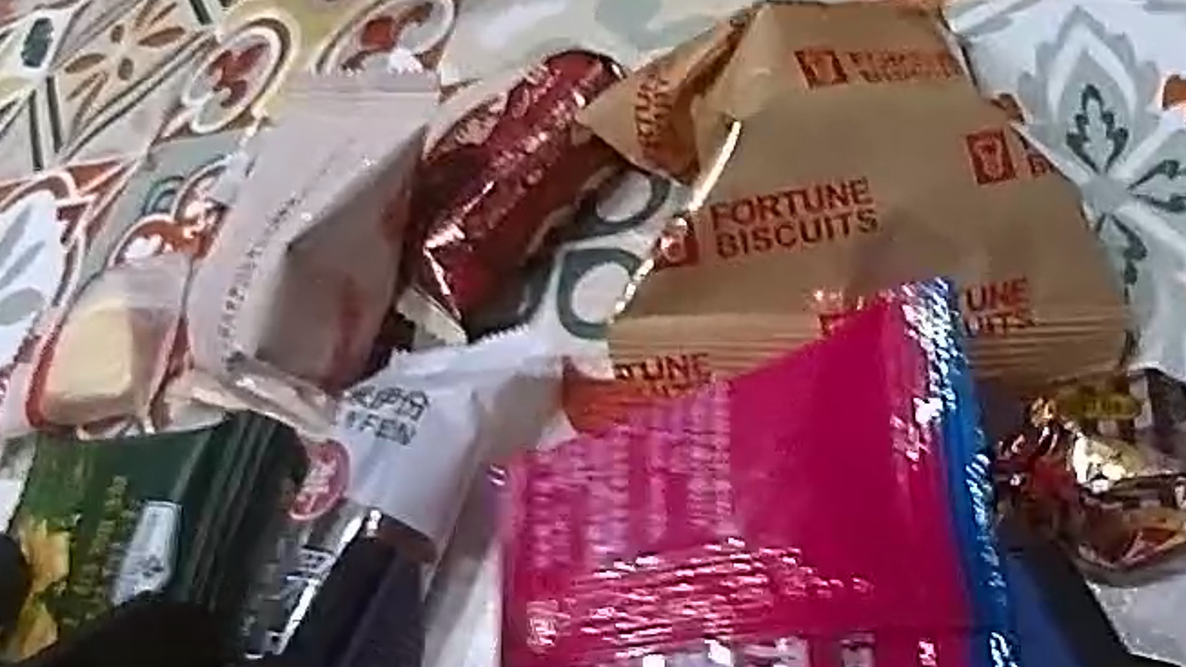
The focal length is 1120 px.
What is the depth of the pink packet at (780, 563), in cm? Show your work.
True size ≈ 5.1 cm
Endpoints: (504, 609), (991, 528)
Size in the image = √((991 - 504)² + (609 - 528)²) = 494 px
Distance from the camera = focal length · true size / size in the image = 1120 · 5.1 / 494 = 11.6 cm
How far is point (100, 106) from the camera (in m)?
0.291
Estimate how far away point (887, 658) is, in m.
0.101
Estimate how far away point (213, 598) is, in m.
0.142
